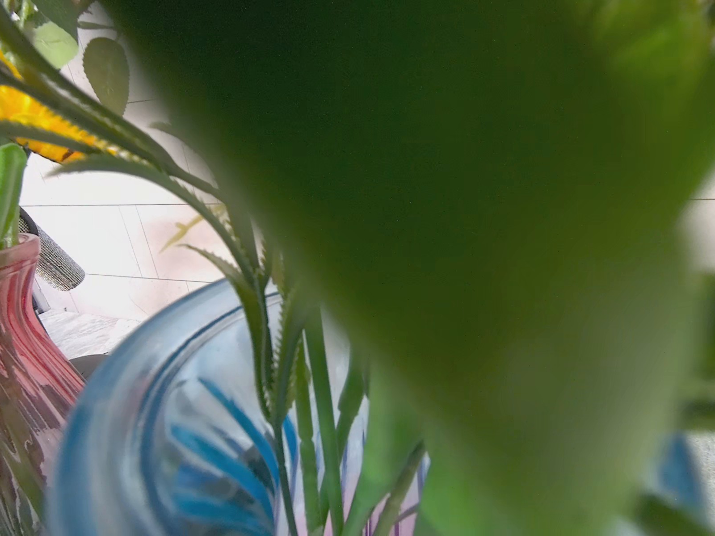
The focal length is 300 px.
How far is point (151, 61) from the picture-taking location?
99 mm

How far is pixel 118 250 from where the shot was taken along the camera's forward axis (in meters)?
0.545

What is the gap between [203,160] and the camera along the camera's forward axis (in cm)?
10.3

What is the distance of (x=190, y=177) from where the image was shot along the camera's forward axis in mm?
110

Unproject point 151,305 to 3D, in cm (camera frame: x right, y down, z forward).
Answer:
(-38.1, 6.6, 57.1)

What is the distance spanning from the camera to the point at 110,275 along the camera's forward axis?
0.569 metres

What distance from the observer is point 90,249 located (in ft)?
1.829

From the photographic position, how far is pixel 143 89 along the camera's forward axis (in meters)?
0.102

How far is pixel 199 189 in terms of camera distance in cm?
10.8

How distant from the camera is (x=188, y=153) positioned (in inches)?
4.39

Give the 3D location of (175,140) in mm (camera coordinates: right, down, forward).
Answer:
(-67, -44, 115)
